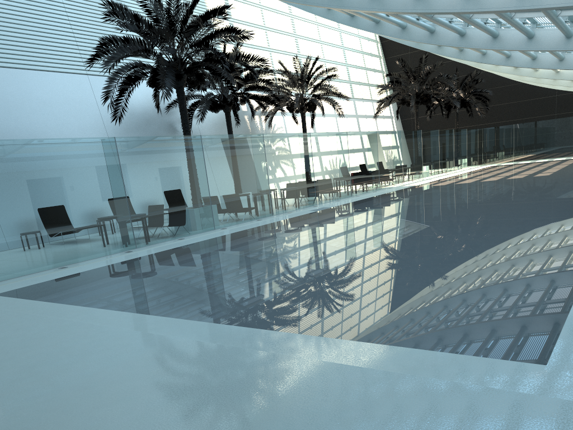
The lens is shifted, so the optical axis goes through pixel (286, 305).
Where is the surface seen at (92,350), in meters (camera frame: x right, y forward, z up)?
(-1.93, 4.85, -0.45)

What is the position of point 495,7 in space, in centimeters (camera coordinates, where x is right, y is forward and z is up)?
(375, 876, 535)

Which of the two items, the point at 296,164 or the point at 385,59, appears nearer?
the point at 296,164

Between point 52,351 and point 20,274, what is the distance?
5.88m

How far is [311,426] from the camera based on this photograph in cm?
298

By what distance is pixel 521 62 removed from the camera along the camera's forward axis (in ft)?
62.4

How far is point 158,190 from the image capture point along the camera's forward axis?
12.5 meters

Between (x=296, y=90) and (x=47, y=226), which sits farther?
(x=296, y=90)

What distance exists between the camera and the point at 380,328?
4.68 metres

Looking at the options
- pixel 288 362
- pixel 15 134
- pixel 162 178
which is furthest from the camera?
pixel 15 134

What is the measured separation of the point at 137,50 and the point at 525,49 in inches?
421

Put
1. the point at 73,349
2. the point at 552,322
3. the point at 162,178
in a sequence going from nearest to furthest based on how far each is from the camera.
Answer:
the point at 552,322, the point at 73,349, the point at 162,178

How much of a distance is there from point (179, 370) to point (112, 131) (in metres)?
17.5

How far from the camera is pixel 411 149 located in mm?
25735

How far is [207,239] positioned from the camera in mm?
12615

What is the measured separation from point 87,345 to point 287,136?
44.3 feet

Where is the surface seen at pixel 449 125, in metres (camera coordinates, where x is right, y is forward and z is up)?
(12.94, 38.83, 14.37)

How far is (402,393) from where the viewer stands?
327cm

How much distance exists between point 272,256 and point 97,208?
15.5ft

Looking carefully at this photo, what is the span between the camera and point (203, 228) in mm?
13936

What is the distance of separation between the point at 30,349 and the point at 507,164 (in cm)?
3588

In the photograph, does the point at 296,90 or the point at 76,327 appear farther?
the point at 296,90

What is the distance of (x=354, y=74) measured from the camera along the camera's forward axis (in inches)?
1398
